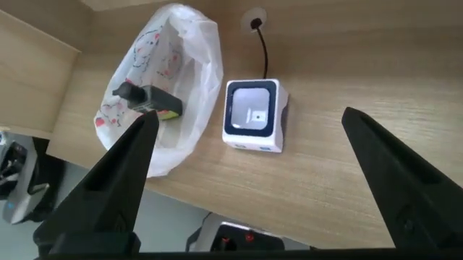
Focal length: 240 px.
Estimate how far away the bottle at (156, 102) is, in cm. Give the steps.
Physical size ≈ 13.8 cm
Endpoints: (117, 89), (182, 112)
Size in the image = √((182 − 117)² + (112 − 89)²) = 69 px
Depth = focal length × physical size ÷ size in the image = 240 × 13.8 ÷ 69 = 48.0 cm
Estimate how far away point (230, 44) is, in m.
0.515
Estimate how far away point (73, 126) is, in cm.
67.3
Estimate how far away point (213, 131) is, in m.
0.478
